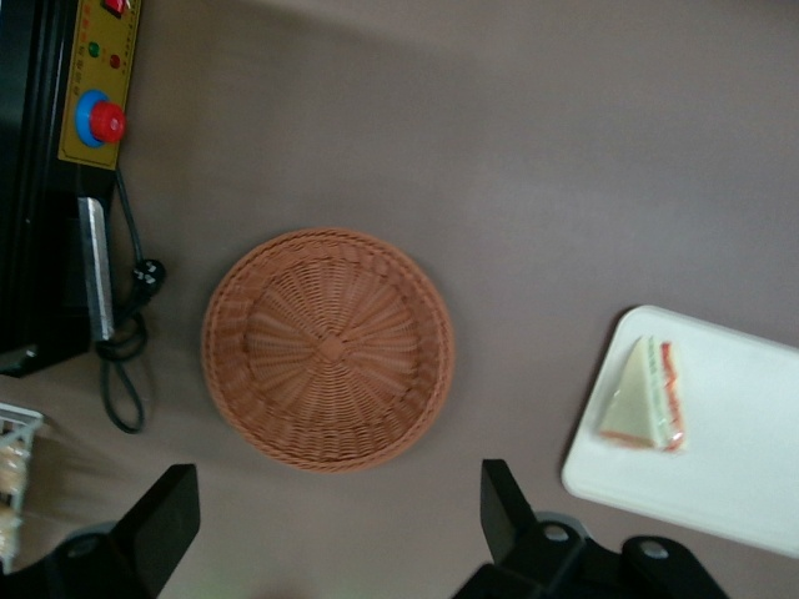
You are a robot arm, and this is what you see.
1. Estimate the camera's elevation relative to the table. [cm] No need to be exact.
The lens's height over the table is 60 centimeters.
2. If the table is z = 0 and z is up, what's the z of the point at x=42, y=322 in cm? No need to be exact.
Measured up from the table, the point at x=42, y=322 is at 9 centimeters.
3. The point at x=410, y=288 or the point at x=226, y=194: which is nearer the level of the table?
The one that's lower is the point at x=226, y=194.
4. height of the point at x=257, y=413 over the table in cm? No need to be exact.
Measured up from the table, the point at x=257, y=413 is at 3 centimeters.
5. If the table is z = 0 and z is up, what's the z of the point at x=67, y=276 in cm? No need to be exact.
Measured up from the table, the point at x=67, y=276 is at 6 centimeters.
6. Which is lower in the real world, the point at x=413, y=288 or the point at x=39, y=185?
Of the point at x=413, y=288 and the point at x=39, y=185, the point at x=413, y=288 is lower.
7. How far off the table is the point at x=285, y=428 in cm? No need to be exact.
Measured up from the table, the point at x=285, y=428 is at 2 centimeters.
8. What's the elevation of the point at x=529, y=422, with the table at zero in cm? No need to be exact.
Measured up from the table, the point at x=529, y=422 is at 0 centimeters.
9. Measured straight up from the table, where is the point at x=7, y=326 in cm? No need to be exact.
Measured up from the table, the point at x=7, y=326 is at 13 centimeters.
